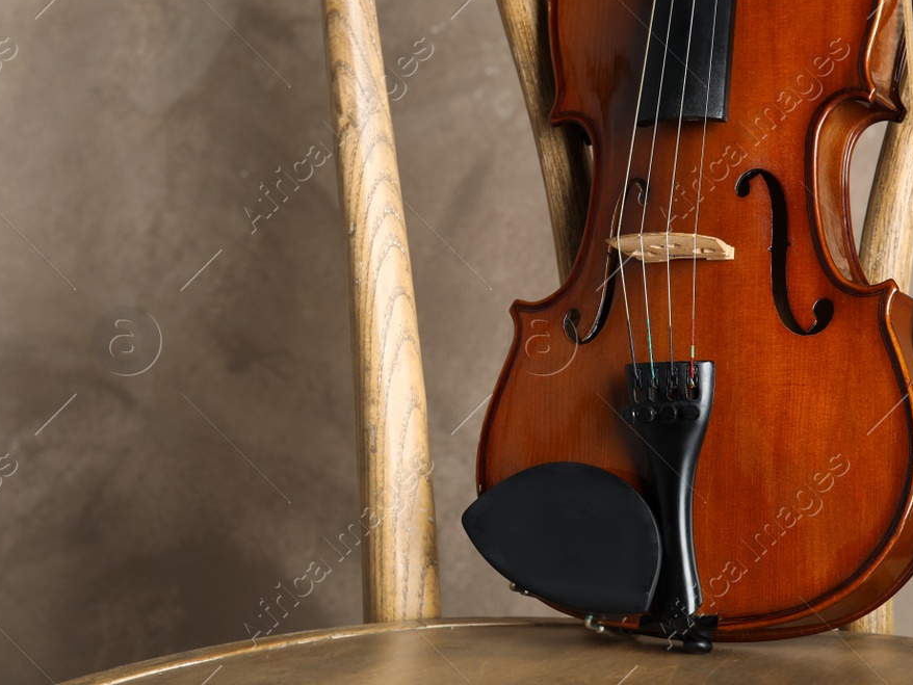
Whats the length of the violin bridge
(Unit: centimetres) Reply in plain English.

Measured along its longest side, the violin bridge is about 4.8 cm.

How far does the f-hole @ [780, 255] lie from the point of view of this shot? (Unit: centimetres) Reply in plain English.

The camera sees the f-hole @ [780, 255] at a depth of 67.5 cm.

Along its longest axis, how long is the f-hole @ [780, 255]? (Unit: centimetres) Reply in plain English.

Judging from the image, the f-hole @ [780, 255] is about 6.7 cm long.

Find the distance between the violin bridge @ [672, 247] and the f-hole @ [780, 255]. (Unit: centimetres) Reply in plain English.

The real-world distance between the violin bridge @ [672, 247] and the f-hole @ [780, 255] is approximately 4.1 cm.

